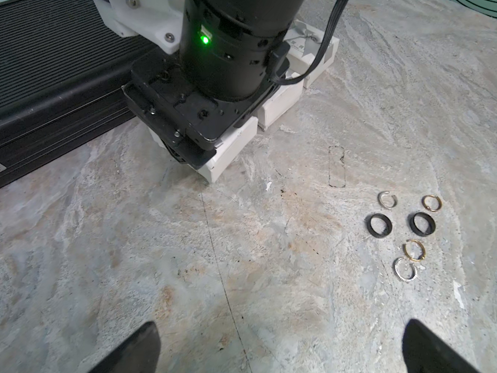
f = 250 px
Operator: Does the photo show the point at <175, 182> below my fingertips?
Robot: No.
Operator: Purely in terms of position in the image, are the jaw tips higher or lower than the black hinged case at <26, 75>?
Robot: In the image, the jaw tips appear lower than the black hinged case at <26, 75>.
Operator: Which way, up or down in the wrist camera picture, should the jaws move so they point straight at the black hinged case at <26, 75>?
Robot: The answer is up.
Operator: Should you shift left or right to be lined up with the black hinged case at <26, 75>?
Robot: Left, that's it.
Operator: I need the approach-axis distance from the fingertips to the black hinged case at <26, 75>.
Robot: The black hinged case at <26, 75> is 21.2 cm ahead.
